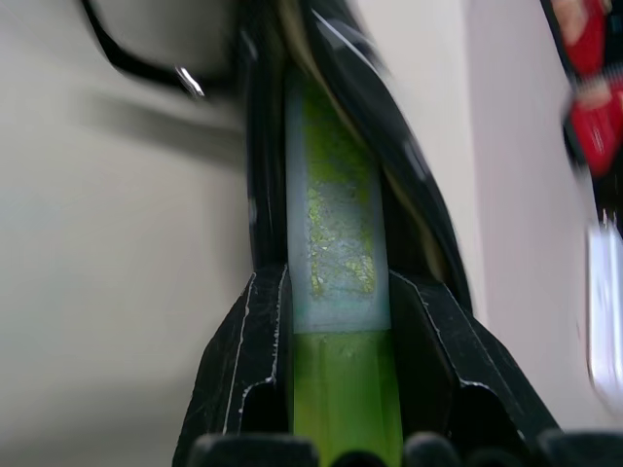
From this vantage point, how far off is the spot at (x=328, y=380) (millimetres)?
86
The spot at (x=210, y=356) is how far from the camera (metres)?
0.064
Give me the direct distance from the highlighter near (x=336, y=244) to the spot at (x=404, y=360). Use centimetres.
3.1
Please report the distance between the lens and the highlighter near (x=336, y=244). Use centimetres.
9.4
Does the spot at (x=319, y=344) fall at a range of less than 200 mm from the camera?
yes
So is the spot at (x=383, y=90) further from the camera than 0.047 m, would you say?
yes
